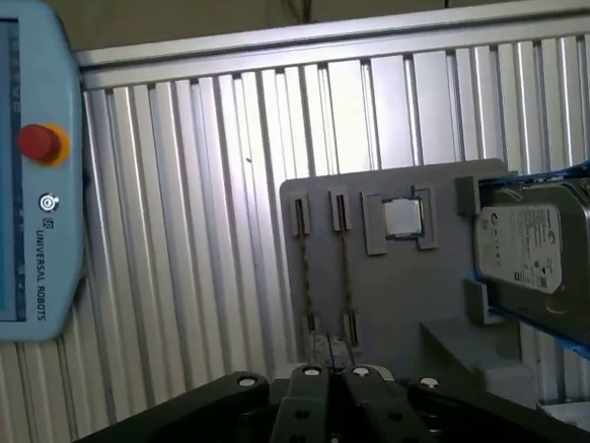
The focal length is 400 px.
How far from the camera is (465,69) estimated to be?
0.37m

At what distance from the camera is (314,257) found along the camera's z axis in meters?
0.37

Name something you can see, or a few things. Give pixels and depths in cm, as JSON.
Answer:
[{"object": "small square chip", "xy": [403, 219], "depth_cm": 35.7}, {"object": "red button", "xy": [39, 143], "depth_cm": 32.3}, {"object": "holder", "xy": [378, 291], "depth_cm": 36.7}]

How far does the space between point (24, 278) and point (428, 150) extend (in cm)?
38.0

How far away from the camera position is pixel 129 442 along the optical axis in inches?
3.12

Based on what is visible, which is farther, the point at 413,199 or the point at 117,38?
the point at 117,38

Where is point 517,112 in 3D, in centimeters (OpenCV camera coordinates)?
(20.5, -10.1, 36.8)

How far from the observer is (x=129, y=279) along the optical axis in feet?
1.24

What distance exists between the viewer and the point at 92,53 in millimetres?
368

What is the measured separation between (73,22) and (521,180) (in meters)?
1.29

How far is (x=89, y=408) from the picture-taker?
1.262ft

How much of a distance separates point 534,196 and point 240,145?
243 millimetres

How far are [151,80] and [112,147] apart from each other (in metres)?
0.07

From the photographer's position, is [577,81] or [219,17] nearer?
[577,81]

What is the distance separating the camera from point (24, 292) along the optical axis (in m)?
0.35

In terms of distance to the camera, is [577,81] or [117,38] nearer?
[577,81]

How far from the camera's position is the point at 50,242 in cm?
34.6

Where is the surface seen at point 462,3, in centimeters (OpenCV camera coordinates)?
(15.9, -20.6, 38.0)
